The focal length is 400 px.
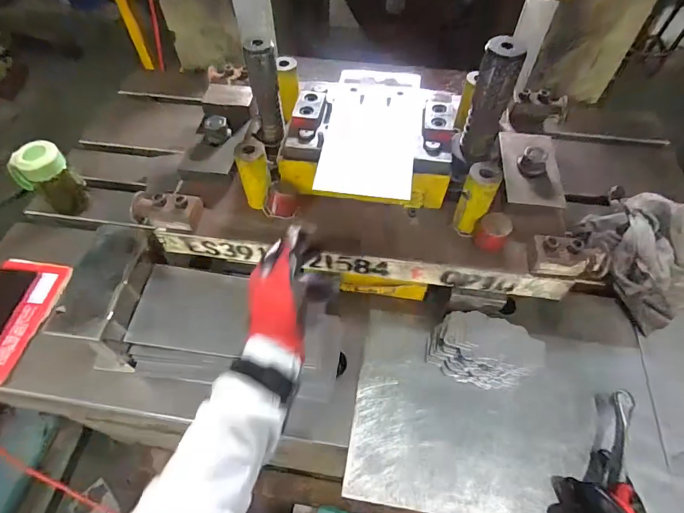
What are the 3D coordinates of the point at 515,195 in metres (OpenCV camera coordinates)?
(0.247, -0.086, 0.575)

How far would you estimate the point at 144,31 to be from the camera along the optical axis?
3.671ft

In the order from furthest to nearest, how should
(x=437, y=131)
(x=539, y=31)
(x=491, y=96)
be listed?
1. (x=539, y=31)
2. (x=437, y=131)
3. (x=491, y=96)

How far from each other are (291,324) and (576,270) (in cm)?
35.6

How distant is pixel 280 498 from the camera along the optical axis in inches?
46.69

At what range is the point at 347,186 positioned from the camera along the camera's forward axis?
50.7cm

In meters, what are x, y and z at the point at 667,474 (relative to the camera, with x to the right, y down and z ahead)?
(0.419, 0.281, 0.521)

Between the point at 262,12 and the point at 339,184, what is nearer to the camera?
the point at 339,184

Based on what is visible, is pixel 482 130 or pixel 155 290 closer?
pixel 482 130

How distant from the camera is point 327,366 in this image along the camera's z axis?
577 mm

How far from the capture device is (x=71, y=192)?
0.733m

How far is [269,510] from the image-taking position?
46.35 inches

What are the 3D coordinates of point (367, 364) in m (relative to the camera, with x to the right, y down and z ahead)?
(0.037, 0.158, 0.590)

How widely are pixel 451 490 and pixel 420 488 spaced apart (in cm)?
4.0

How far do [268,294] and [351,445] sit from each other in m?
0.256

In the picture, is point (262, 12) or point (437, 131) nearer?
point (437, 131)

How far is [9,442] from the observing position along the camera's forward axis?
1.200m

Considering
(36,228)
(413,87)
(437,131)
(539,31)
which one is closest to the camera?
(437,131)

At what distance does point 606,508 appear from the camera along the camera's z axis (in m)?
0.433

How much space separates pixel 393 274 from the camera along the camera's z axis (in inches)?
22.29

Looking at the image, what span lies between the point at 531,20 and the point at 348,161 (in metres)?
0.725

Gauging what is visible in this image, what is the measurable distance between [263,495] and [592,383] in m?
0.982

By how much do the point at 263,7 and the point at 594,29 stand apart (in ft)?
2.545
